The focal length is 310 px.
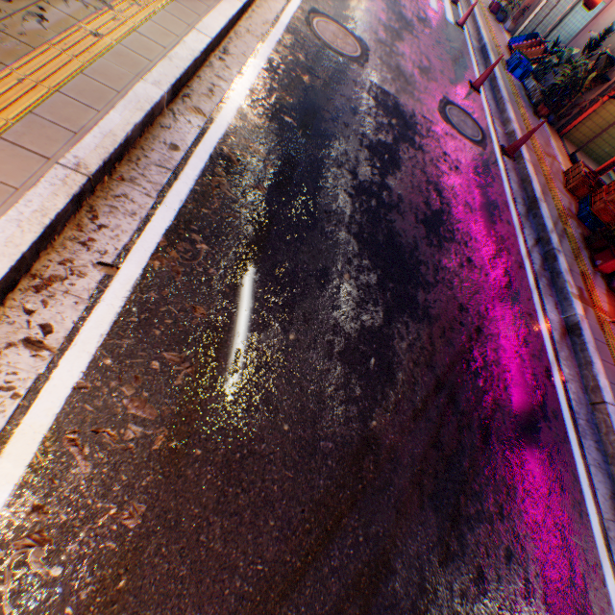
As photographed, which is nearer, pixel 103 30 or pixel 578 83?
pixel 103 30

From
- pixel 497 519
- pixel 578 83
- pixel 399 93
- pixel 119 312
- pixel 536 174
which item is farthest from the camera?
pixel 578 83

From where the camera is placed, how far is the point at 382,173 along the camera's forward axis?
14.9ft

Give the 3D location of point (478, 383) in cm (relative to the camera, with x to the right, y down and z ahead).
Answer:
(193, 86, 347)

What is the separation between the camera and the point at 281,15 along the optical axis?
17.5ft

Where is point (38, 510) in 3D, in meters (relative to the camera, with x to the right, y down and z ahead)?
(-1.43, 1.08, 1.63)

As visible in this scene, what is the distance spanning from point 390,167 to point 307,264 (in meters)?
2.62

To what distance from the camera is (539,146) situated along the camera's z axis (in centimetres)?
788

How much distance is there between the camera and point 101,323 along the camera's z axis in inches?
84.0

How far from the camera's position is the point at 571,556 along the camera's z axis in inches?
118

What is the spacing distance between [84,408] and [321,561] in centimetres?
184

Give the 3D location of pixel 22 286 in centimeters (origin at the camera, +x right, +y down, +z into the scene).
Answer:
(-186, -14, 201)

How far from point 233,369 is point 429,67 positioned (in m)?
8.89

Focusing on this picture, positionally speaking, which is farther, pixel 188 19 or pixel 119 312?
pixel 188 19

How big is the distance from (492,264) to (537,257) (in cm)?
149

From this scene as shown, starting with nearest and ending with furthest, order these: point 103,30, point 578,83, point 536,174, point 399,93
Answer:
point 103,30
point 399,93
point 536,174
point 578,83

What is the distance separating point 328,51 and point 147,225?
516 cm

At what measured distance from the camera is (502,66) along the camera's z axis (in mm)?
10031

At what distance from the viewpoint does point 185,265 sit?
8.48 feet

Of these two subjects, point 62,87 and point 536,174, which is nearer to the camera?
point 62,87

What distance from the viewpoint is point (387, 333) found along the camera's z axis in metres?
3.22

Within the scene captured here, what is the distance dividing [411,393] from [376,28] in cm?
839

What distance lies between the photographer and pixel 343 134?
454 centimetres
